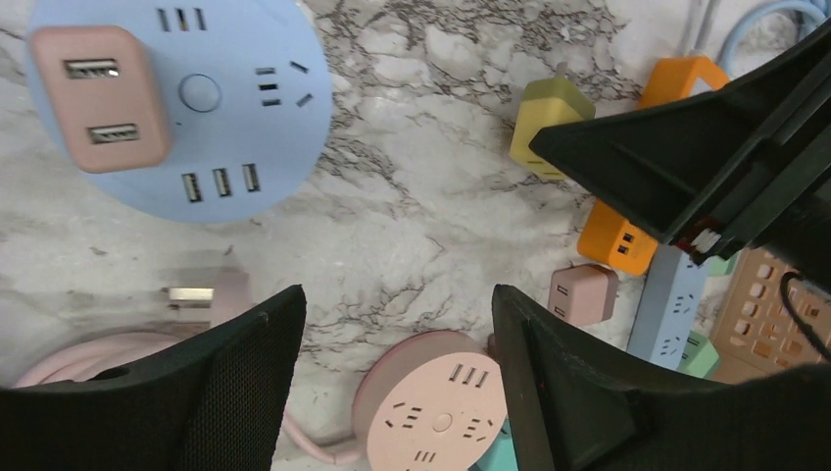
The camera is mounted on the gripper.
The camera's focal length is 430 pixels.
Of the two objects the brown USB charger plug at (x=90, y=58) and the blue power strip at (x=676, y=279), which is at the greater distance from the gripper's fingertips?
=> The blue power strip
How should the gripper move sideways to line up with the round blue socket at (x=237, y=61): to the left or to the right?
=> Left
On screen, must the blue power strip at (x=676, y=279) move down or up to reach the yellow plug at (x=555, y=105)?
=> Up
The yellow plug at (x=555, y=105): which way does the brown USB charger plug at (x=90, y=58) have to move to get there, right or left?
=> Right
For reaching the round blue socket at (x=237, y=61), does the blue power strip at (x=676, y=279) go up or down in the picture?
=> Up
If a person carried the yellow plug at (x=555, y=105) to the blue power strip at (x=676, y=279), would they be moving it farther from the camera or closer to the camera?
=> Farther
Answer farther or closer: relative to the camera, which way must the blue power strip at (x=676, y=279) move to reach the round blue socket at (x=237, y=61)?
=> Closer
